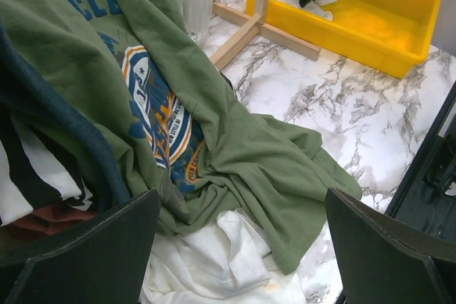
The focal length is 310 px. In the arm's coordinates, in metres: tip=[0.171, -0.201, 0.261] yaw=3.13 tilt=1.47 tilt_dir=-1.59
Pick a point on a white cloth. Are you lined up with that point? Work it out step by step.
White cloth: at (214, 284)
Going straight down, the gripper lands at: (224, 284)
Offset right in the picture ≈ -0.010 m
Offset up in the picture ≈ 0.001 m
Picture right, in the arm's axes = (cos(yaw), sin(yaw)) = (cos(3.13), sin(3.13)) = (-1.000, 0.012)
Picture up, in the arm's axes = (-sin(yaw), cos(yaw)) = (-0.012, -1.000)
Move = offset right × picture right + offset up × picture up = -0.010 × (-1.000, 0.012) + 0.001 × (-0.012, -1.000) = (0.010, -0.001) m
Target = tip + move = (0.171, -0.201) + (0.010, -0.001) = (0.181, -0.202) m
Distance to move = √(0.010² + (-0.001)²) = 0.010 m
Lined up (within 0.02 m)? 0.010 < 0.02, so yes
